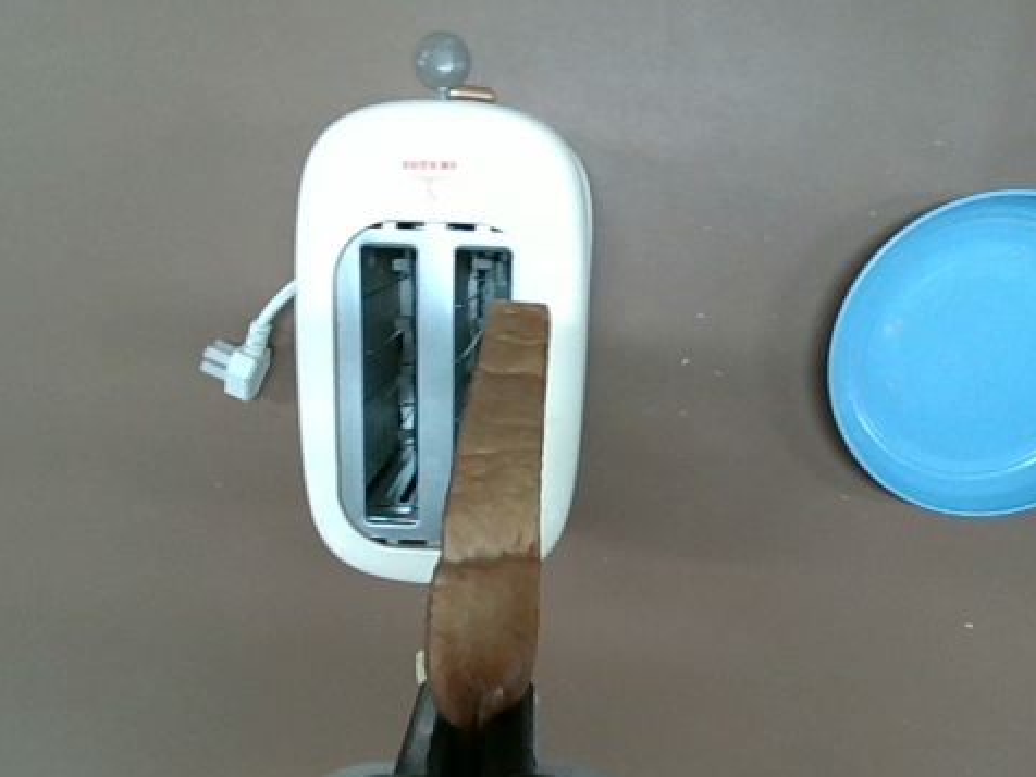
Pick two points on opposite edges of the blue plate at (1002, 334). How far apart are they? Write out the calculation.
Physical size ≈ 19.6 cm
Opposite edges: (999, 192), (999, 512)
Size in the image = 512 − 192 = 320 px
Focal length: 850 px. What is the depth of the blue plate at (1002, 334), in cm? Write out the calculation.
Depth = focal length × physical size ÷ size in the image = 850 × 19.6 ÷ 320 = 52.1 cm
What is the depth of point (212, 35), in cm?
49.8
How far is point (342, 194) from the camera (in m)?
0.36
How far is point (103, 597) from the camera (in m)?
0.59
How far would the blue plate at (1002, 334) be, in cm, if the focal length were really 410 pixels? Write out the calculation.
Depth = focal length × physical size ÷ size in the image = 410 × 19.6 ÷ 320 = 25.1 cm
